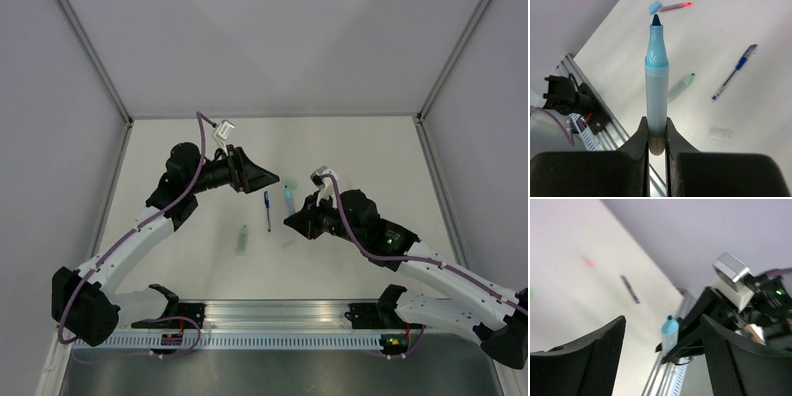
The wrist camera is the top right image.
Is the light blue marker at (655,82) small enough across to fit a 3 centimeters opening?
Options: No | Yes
Yes
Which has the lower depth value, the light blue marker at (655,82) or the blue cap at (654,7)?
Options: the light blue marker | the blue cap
the light blue marker
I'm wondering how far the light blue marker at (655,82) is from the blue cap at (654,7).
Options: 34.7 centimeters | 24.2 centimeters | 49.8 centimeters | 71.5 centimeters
49.8 centimeters
